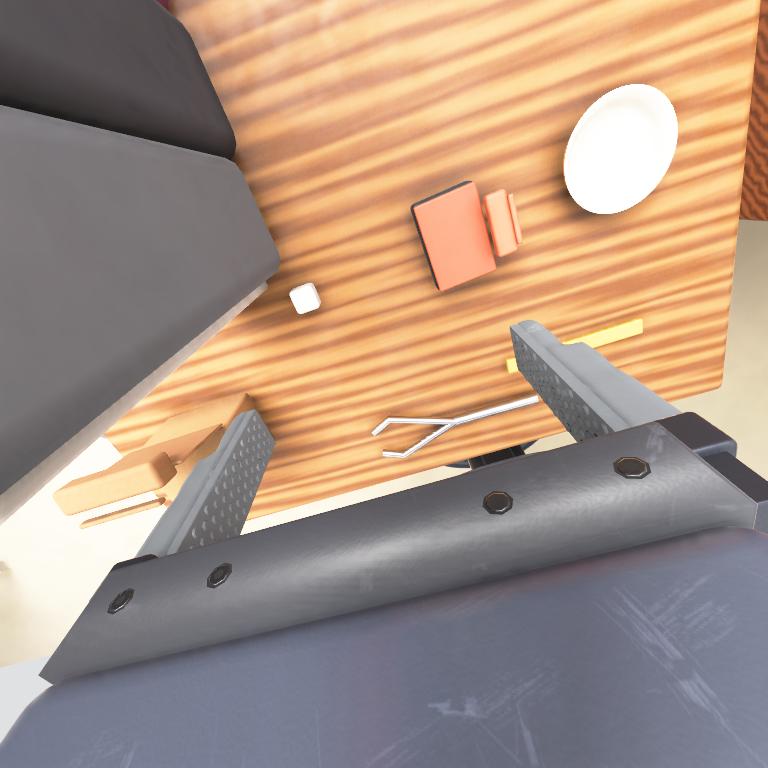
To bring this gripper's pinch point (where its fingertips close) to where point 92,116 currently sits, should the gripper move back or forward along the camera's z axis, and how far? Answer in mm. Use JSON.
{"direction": "forward", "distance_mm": 37}

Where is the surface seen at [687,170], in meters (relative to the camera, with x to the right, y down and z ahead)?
(0.336, -0.236, 0.405)

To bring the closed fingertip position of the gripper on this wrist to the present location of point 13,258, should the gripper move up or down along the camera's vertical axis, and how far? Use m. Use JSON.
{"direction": "up", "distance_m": 0.043}

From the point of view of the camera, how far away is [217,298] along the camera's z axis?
24.4 centimetres

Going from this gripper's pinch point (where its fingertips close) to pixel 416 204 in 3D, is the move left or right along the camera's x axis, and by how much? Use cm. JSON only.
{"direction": "right", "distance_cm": 3.5}

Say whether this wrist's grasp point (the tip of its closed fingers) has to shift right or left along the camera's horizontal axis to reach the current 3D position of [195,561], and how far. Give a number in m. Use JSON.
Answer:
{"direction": "left", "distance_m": 0.036}

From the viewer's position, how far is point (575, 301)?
0.470m

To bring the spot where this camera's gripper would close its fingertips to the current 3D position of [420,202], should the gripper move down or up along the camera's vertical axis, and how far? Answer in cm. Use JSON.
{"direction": "up", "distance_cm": 19.7}

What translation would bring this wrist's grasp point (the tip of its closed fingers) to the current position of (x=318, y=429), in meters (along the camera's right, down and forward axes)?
(-0.099, 0.067, 0.396)

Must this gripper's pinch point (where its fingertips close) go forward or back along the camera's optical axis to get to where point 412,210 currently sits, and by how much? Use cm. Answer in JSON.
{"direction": "forward", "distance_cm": 24.1}

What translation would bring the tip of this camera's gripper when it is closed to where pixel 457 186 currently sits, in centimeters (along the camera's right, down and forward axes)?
(7.8, -21.1, 23.1)

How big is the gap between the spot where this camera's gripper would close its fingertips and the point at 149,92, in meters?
0.258

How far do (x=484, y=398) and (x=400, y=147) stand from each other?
0.334 m

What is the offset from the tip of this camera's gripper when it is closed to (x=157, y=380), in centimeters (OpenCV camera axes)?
(-13.8, -0.4, 6.6)

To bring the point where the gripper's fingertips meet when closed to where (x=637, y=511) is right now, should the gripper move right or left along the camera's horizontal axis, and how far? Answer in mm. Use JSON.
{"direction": "right", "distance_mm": 35}

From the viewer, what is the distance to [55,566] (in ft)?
6.131

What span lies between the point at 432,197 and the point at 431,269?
0.075m

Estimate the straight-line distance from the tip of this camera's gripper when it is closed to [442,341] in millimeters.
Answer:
350

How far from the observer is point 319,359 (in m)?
0.500

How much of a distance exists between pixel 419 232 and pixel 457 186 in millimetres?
59
